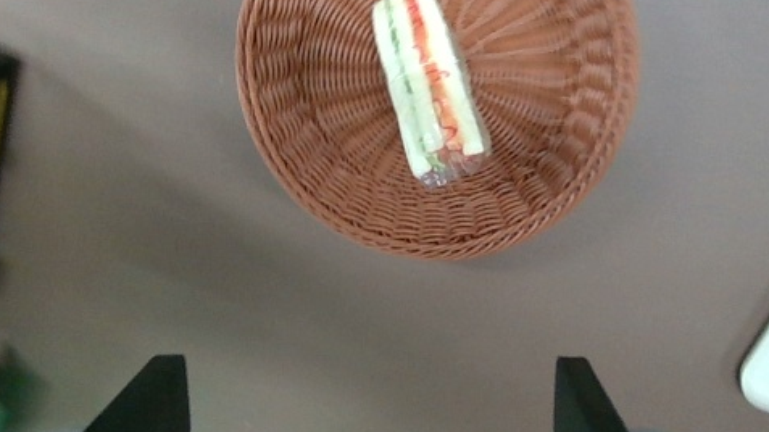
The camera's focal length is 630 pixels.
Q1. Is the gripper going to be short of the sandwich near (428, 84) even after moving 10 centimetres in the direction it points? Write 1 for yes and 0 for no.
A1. 1

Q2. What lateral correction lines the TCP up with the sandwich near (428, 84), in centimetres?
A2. For the sandwich near (428, 84): 1.7 centimetres right.

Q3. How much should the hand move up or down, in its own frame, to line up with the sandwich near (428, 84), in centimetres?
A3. Go 6.2 centimetres up.

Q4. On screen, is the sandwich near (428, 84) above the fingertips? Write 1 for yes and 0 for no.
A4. 1.

